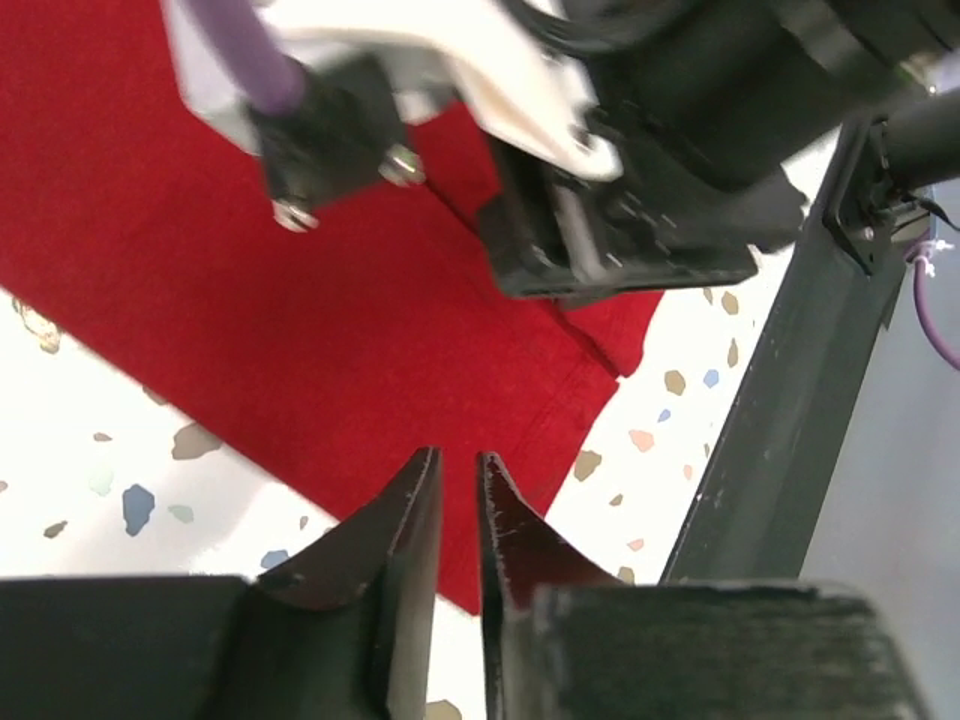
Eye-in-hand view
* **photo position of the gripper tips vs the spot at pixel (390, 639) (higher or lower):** higher
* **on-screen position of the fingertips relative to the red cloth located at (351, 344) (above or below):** below
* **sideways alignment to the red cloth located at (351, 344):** 4.4 centimeters left
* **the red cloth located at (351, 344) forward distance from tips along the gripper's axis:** 7.6 centimeters
